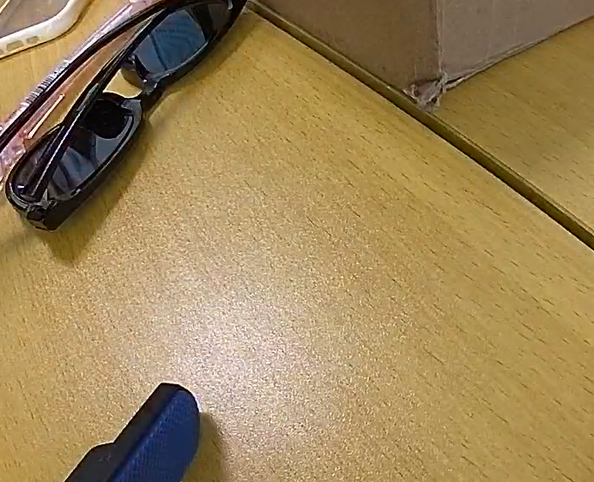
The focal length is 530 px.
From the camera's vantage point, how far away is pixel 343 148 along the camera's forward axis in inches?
6.64

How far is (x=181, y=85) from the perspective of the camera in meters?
0.21

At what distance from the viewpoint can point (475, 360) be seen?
4.73 inches

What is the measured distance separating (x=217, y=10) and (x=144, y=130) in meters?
0.06

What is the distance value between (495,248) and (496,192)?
2.0 centimetres

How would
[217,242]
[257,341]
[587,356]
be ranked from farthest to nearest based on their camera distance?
[217,242]
[257,341]
[587,356]

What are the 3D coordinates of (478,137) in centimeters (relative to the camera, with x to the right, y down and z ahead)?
(5.7, -3.3, 15.8)

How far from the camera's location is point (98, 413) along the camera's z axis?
134mm

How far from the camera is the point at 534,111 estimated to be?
16.0 centimetres

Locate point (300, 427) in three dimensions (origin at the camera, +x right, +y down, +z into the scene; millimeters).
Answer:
(-1, 44, 121)

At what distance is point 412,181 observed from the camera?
0.15 metres

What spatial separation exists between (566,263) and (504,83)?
0.247ft

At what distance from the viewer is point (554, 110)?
158 millimetres

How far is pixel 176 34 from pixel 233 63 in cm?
2.8

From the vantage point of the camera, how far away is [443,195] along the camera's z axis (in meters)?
0.15

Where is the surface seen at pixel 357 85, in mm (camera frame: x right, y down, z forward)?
(21, -56, 185)

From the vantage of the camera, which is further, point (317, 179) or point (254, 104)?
point (254, 104)

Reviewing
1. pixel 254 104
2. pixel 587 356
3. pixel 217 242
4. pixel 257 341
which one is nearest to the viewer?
pixel 587 356

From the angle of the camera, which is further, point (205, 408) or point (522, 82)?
point (522, 82)

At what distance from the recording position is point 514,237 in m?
0.14

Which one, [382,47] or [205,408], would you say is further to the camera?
[382,47]

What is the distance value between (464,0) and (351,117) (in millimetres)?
56

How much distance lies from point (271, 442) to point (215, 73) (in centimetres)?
14.7
